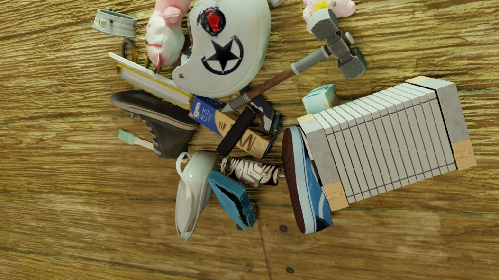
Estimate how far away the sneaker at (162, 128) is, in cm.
107.8
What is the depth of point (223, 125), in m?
0.974
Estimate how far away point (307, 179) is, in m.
0.921
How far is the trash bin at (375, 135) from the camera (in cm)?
77.4
